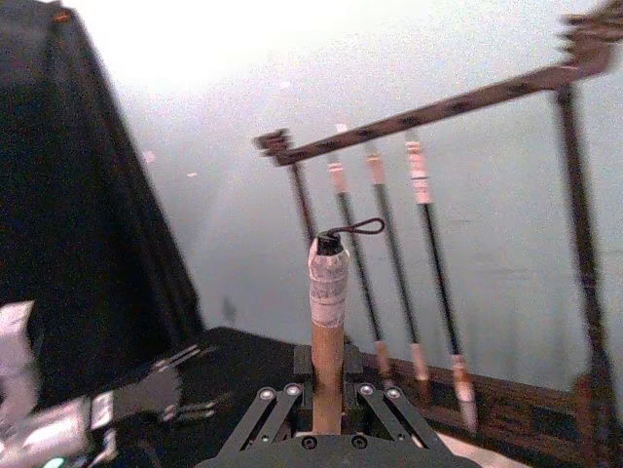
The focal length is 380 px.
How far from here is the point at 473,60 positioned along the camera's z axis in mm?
367

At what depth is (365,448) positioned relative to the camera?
95 millimetres

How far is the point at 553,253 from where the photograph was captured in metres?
0.37

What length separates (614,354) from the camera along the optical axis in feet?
1.19

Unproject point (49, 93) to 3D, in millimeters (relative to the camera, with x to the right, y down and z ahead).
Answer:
(-617, -335, 900)

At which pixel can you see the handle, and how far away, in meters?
(327, 292), 0.122 meters

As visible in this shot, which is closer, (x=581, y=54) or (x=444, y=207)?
(x=581, y=54)

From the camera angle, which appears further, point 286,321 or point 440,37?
point 286,321

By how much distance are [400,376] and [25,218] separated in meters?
0.88

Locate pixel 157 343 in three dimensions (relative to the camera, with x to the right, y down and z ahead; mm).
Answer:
(-400, 287, 1004)

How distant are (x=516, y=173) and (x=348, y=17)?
260 mm

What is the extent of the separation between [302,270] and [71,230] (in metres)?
0.61

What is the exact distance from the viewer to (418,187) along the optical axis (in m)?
0.30

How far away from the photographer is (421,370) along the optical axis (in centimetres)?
36.1

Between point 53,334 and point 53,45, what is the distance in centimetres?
68.6

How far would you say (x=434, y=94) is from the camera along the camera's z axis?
0.40 metres

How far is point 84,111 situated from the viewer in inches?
37.04

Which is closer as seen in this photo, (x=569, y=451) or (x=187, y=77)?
(x=569, y=451)
